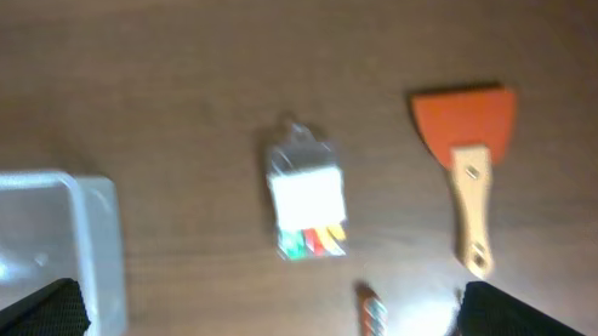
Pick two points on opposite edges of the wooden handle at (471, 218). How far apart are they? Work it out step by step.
Physical size ≈ 12.5 cm
Edge pixels: (470, 147), (473, 273)
Apparent size = √((473 − 470)² + (273 − 147)²) = 126 px
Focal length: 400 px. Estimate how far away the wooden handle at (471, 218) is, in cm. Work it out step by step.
Distance from the camera = focal length × physical size ÷ apparent size = 400 × 12.5 ÷ 126 = 39.7 cm
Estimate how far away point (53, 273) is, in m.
0.409
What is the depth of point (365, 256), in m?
0.402
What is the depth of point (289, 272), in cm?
40.4
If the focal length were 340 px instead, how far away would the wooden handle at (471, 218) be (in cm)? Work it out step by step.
Distance from the camera = focal length × physical size ÷ apparent size = 340 × 12.5 ÷ 126 = 33.7 cm
